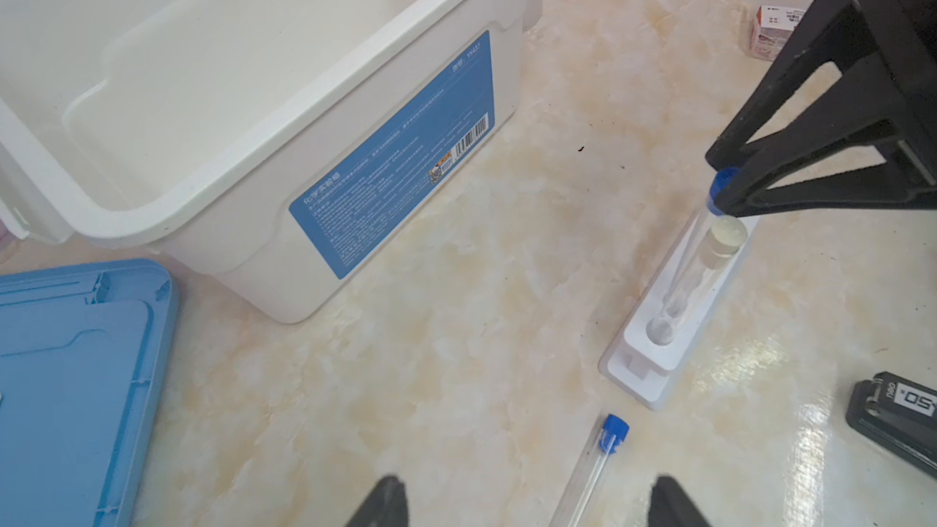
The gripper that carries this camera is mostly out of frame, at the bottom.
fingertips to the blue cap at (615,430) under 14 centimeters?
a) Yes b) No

b) No

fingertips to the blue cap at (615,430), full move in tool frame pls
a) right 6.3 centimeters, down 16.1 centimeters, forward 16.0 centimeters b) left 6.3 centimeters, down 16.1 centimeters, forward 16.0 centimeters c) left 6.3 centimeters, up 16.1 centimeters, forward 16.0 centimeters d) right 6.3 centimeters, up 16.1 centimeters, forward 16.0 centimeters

a) right 6.3 centimeters, down 16.1 centimeters, forward 16.0 centimeters

